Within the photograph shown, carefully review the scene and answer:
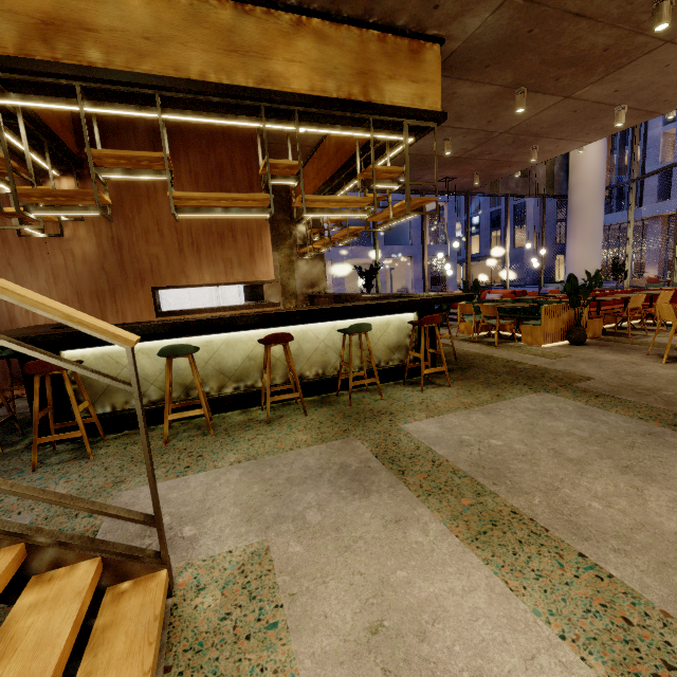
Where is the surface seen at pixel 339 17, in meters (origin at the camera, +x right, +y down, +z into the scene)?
(0.01, -3.80, 4.01)

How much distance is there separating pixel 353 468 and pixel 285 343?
5.38 ft

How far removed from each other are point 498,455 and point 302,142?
7.36 m

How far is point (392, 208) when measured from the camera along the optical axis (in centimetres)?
525

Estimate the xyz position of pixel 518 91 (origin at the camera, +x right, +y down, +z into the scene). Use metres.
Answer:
(3.15, -4.32, 5.92)

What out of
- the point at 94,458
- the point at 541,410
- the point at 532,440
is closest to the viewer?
the point at 532,440

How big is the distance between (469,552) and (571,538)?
584 millimetres

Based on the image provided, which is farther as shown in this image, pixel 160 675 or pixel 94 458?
pixel 94 458

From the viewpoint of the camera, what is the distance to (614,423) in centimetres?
318

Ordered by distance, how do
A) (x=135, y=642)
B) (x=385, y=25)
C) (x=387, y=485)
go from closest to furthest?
(x=135, y=642) < (x=387, y=485) < (x=385, y=25)

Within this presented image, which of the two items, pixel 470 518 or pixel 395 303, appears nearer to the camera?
pixel 470 518

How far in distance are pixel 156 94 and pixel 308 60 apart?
177 cm

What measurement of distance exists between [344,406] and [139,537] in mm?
2430

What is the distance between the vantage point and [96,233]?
5656 millimetres

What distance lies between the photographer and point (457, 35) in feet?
14.7

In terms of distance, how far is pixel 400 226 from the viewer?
33.1 metres

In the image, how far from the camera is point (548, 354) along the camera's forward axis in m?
5.91

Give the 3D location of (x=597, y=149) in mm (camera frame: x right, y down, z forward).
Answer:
(9825, -7173, 12859)

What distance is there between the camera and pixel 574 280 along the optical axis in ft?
21.1

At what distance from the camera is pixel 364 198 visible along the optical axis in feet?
14.9

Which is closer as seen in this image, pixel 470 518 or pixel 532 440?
pixel 470 518

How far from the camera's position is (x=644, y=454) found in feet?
8.64

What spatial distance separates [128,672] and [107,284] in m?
5.99
